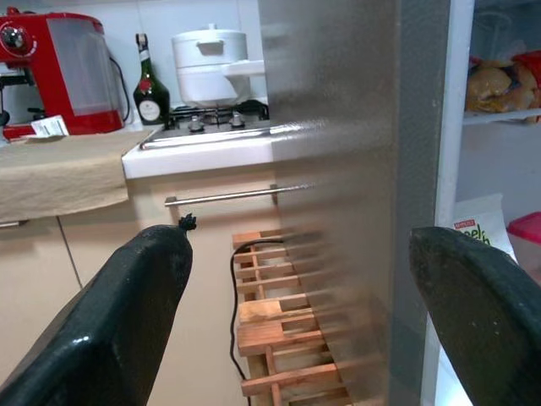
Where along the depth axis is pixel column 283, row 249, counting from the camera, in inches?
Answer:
22.3in
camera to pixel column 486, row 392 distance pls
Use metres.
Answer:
0.070m
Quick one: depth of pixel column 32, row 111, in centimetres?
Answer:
96.2cm
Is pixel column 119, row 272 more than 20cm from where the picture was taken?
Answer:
no
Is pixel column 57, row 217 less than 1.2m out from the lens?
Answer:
yes
